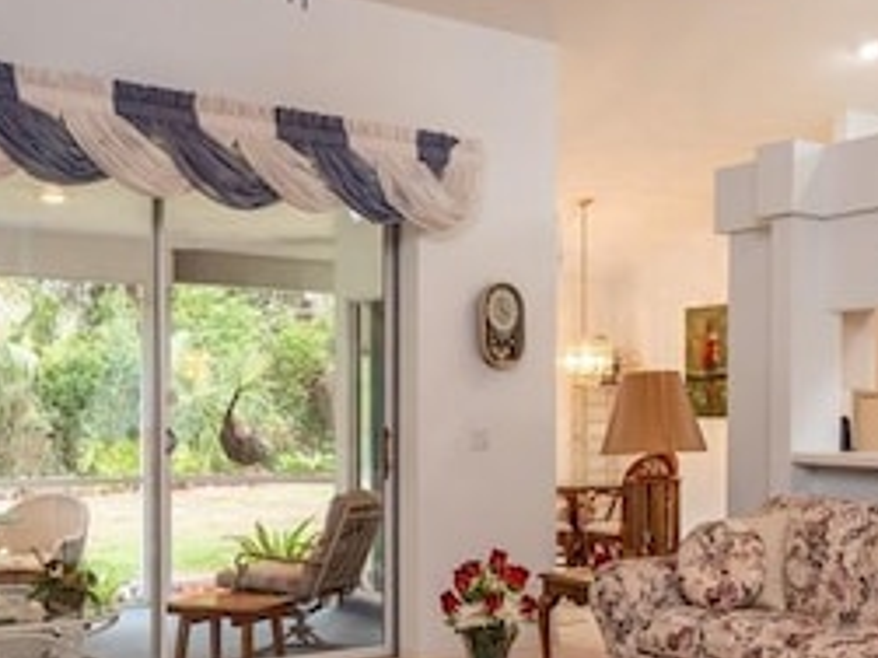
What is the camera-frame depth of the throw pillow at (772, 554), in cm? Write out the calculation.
Edges: (766, 510), (780, 610)
Real size across the view ≈ 39.3 cm
Size in pixels = sqrt((780 - 766)^2 + (610 - 510)^2) = 101 px
Focal length ≈ 1250 px
Depth = focal length * real size / size in pixels = 1250 * 39.3 / 101 = 486.4 cm
